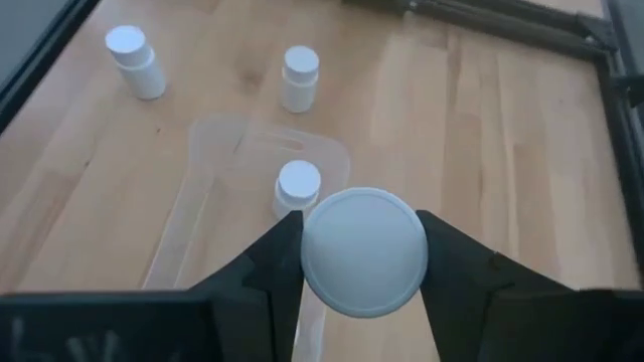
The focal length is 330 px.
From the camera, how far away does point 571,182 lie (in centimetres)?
41.0

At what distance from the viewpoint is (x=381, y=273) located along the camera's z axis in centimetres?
8.8

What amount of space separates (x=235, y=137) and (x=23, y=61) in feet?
0.82

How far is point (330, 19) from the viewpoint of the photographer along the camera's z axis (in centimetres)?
46.3

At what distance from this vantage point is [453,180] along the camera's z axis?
387mm

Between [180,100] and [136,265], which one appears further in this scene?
[180,100]

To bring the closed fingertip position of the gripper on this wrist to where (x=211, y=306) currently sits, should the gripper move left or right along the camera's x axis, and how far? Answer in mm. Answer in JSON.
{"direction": "left", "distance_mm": 23}

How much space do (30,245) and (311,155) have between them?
0.28 meters

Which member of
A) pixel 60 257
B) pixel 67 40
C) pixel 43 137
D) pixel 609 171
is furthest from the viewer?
pixel 609 171

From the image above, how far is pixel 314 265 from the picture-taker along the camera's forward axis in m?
0.09

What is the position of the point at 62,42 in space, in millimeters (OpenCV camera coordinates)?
(-309, -163, 385)

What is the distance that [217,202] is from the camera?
33.6 centimetres

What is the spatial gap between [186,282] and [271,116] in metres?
0.20

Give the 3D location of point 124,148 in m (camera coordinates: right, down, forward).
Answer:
(-0.210, -0.032, 0.344)

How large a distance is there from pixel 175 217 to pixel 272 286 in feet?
0.96

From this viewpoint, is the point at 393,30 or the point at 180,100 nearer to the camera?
the point at 180,100

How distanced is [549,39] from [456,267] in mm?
583

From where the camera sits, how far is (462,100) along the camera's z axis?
1.439 feet

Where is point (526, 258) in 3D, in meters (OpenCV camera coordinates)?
(0.231, 0.090, 0.360)

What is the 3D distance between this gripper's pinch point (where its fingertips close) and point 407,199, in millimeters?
273

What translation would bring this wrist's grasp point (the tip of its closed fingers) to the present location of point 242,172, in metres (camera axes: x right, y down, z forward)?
(-0.096, -0.025, 0.243)

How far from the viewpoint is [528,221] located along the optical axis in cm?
37.9

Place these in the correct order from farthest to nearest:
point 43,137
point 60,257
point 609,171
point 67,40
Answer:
point 609,171
point 67,40
point 43,137
point 60,257

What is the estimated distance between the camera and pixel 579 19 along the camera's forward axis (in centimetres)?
51.2

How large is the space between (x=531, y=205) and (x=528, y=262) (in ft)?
0.24

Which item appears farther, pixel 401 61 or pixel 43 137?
pixel 401 61

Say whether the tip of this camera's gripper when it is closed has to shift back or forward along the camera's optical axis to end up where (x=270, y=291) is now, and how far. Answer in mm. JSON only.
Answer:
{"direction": "back", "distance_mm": 46}
